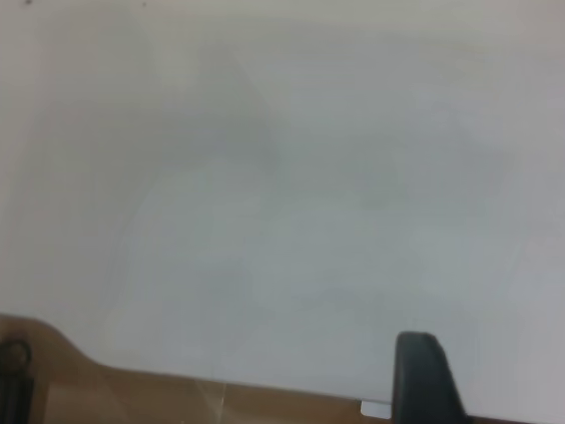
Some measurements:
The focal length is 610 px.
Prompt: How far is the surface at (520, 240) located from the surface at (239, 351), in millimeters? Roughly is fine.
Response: 206 mm

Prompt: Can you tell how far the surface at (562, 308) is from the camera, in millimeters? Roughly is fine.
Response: 405 mm

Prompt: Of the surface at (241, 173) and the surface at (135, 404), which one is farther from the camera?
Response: the surface at (135, 404)

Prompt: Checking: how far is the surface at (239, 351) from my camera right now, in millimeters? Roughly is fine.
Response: 402 mm

